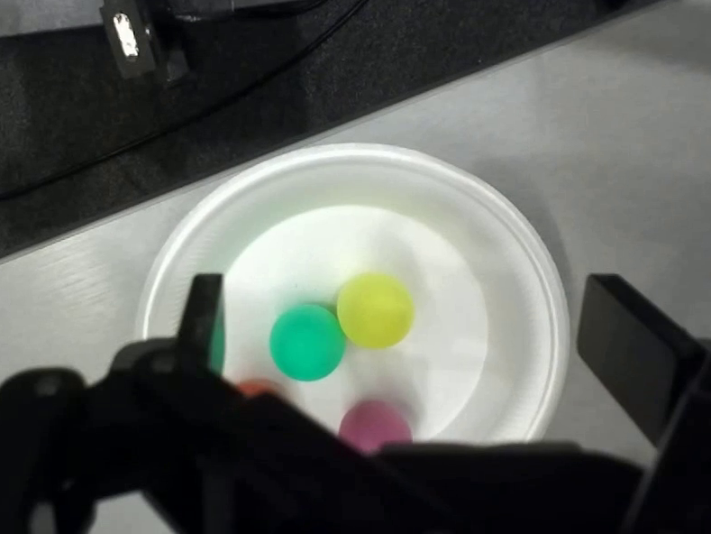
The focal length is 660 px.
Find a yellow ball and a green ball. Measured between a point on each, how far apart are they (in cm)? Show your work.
Yellow ball: pixel (374, 300), depth ~ 33.4 cm
Green ball: pixel (306, 338), depth ~ 33.9 cm
Difference across the image ~ 3.9 cm
Depth difference = 33.9 - 33.4 = 0.5 cm
Straight-line distance = sqrt(difference across the image**2 + depth difference**2) = sqrt(3.9**2 + 0.5**2) = 3.9 cm
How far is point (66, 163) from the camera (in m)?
1.11
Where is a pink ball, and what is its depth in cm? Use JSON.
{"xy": [374, 427], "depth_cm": 34.3}
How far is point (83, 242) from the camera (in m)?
0.36
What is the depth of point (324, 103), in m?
1.08
